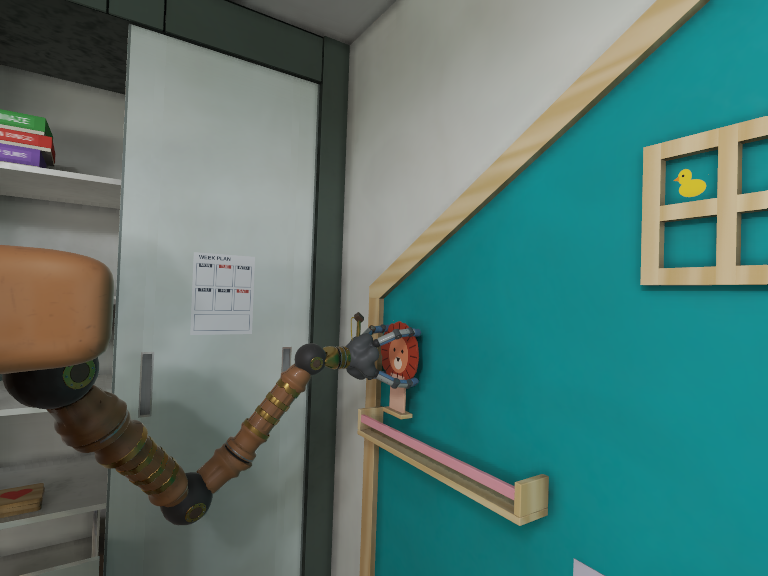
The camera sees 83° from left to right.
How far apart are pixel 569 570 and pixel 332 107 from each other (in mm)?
1593

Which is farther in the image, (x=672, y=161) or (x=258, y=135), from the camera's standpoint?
(x=258, y=135)

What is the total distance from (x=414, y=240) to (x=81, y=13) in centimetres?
118.9

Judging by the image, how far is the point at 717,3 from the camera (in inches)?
26.67

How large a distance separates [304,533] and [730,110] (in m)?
1.74

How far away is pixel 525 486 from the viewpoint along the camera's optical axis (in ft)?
2.80

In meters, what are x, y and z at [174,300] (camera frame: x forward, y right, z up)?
(1.392, -0.668, -0.040)

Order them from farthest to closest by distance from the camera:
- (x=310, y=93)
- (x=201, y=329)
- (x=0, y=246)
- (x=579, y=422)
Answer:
(x=310, y=93) > (x=201, y=329) > (x=579, y=422) > (x=0, y=246)

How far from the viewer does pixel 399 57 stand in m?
1.42

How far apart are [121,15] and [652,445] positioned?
1.73m

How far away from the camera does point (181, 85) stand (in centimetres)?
140.2

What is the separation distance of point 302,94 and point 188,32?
1.337 feet

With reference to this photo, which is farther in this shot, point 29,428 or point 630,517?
point 29,428

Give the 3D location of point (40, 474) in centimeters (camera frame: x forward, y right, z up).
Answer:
(155.8, -122.7, -66.6)

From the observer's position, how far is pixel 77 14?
1.29 metres

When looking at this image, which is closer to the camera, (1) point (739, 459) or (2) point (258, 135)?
(1) point (739, 459)

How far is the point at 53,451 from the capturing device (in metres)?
1.69

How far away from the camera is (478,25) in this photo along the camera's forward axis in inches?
44.13

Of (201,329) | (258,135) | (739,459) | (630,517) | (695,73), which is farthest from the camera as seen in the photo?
(258,135)

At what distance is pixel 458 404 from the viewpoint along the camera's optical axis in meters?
1.12

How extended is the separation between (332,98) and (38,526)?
177.0 cm

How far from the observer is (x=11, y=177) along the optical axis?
133.7 centimetres

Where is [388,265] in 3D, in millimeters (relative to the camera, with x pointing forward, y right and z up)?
(1427, 15, 74)
